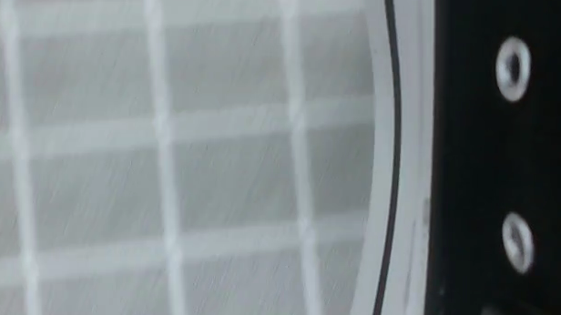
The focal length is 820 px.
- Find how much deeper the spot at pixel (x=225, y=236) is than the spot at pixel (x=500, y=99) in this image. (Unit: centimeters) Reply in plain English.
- Depth difference is 15.9 cm.
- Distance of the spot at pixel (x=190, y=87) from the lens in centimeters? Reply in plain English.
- Depth: 28.4 cm.
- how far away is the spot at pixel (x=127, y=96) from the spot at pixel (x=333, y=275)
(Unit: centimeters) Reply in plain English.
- My estimate is 9.6 cm.
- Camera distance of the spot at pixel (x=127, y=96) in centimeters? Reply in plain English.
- Approximately 27.9 cm.
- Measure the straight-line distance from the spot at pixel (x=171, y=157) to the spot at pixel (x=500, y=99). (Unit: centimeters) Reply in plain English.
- roughly 17.1 cm
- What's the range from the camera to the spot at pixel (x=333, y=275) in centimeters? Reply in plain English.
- Close to 29.4 cm.
